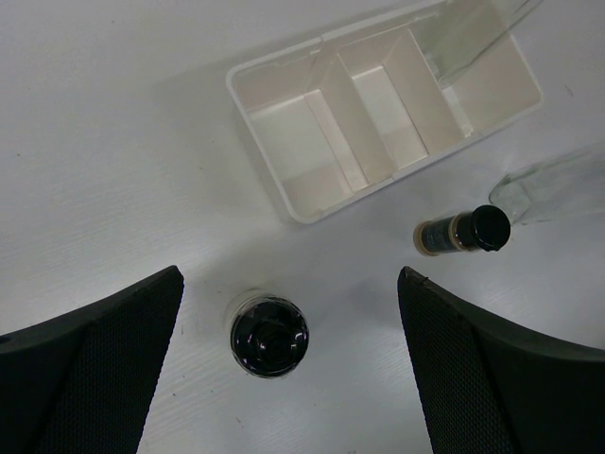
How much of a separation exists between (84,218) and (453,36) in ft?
1.442

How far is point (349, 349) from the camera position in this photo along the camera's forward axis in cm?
39.1

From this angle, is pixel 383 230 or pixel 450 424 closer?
pixel 450 424

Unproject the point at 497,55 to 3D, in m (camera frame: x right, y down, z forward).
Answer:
(0.208, -0.186, 0.391)

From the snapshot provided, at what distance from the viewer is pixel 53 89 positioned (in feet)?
1.166

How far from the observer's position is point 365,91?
42.8 centimetres

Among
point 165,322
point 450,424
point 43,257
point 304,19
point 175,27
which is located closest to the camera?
point 450,424

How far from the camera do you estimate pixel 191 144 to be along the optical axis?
379mm

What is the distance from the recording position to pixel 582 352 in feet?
0.221

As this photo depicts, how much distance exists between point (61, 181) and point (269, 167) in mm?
207

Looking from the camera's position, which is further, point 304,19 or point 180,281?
point 304,19

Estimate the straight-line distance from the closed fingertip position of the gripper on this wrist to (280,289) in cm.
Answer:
23.7

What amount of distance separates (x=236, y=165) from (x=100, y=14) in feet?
0.673

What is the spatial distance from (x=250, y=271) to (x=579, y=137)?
18.65 inches

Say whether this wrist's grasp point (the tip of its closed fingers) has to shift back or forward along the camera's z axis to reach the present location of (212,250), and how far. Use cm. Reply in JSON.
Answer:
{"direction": "forward", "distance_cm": 22.2}

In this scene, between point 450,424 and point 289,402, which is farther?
point 289,402

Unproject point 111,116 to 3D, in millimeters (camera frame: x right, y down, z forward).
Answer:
(-190, -113, 365)

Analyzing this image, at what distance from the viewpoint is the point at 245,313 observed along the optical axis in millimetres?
265

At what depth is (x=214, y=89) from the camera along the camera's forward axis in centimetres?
39.1

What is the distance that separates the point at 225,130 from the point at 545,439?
0.376 metres

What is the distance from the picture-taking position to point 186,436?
0.346 meters

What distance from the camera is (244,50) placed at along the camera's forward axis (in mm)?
404

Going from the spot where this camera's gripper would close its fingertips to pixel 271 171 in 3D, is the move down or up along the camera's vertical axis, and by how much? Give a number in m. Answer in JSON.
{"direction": "up", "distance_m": 0.064}

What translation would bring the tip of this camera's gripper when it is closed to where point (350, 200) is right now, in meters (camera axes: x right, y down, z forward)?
(0.046, -0.042, 0.161)

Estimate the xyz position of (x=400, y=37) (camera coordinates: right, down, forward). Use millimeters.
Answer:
(103, -204, 389)

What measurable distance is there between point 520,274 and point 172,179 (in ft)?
1.371

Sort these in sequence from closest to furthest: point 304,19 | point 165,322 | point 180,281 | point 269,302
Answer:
point 165,322 < point 180,281 < point 269,302 < point 304,19
